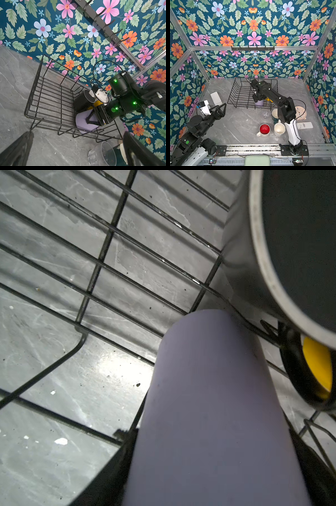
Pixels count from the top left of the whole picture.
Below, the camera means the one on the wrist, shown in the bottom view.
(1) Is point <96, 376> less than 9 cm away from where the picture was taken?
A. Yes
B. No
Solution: B.
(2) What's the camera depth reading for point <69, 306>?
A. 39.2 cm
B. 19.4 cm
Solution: B.
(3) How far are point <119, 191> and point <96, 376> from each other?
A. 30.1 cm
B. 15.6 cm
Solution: B.
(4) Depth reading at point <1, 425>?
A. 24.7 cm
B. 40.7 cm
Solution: A.
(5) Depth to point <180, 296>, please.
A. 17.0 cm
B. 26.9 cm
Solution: A.
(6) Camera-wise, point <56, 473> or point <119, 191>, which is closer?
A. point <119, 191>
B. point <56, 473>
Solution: A.
